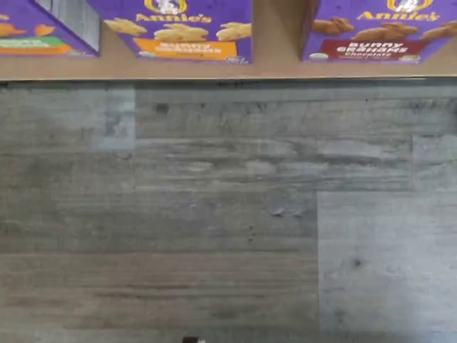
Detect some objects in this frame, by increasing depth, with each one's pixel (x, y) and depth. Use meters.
purple cracker box: [408, 31], 0.400 m
purple cracker box: [221, 31], 0.405 m
purple cracker box: [68, 28], 0.436 m

